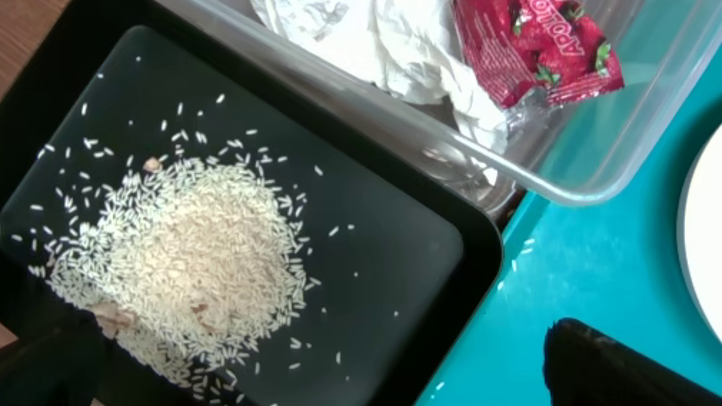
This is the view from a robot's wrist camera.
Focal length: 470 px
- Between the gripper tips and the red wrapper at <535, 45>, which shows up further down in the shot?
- The gripper tips
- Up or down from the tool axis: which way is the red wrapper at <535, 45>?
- Up
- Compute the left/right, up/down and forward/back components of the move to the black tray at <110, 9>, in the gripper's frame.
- Left 12.8 centimeters / up 3.8 centimeters / forward 21.7 centimeters
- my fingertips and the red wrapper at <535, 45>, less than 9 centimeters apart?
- Nope
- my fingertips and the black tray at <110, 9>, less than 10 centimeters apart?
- Nope
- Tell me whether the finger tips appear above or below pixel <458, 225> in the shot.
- Below
